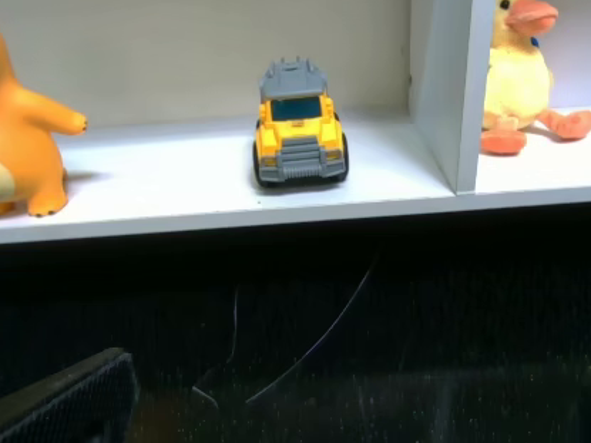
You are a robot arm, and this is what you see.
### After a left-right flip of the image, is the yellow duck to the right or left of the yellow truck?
left

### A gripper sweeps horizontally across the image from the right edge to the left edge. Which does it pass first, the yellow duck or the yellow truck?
the yellow duck

